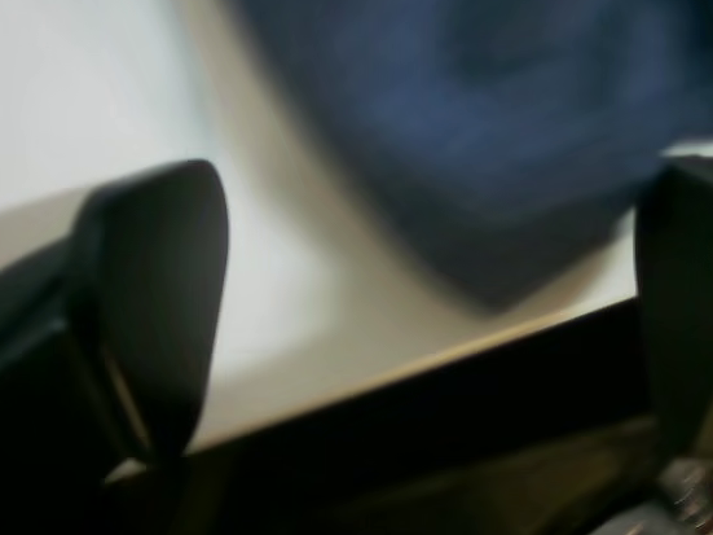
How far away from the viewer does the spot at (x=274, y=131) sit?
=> 13 cm from the camera.
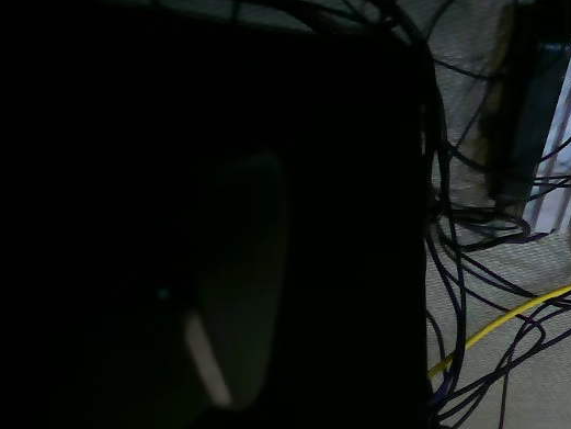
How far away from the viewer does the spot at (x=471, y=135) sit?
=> 64 cm from the camera.
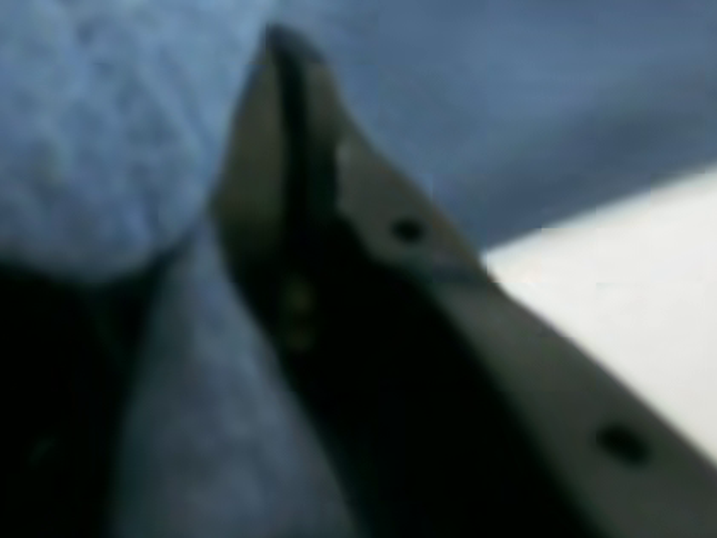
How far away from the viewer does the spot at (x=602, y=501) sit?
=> 6 cm from the camera.
